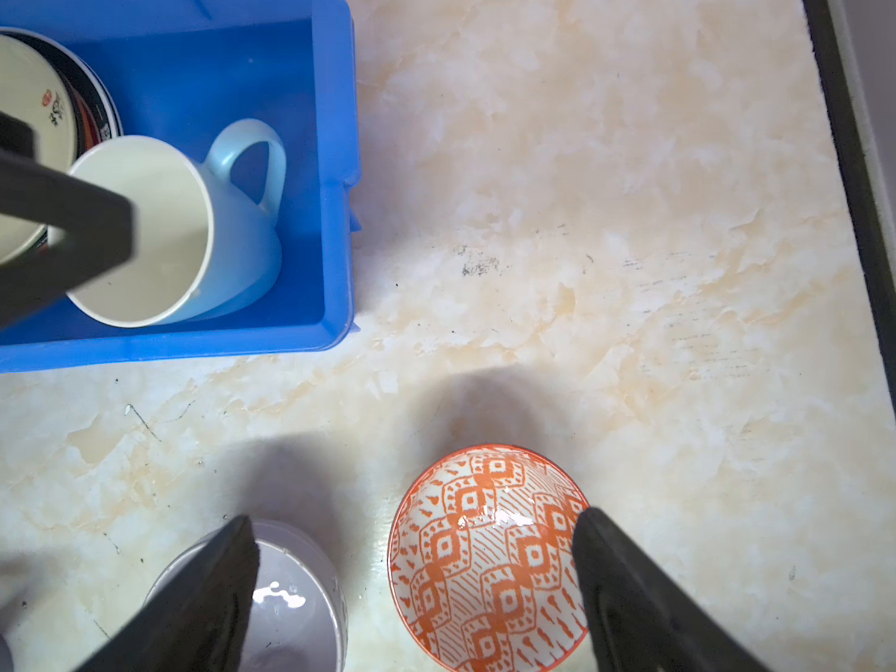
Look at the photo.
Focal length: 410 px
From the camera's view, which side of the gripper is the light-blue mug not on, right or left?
Right
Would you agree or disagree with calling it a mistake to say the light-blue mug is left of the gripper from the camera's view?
Disagree
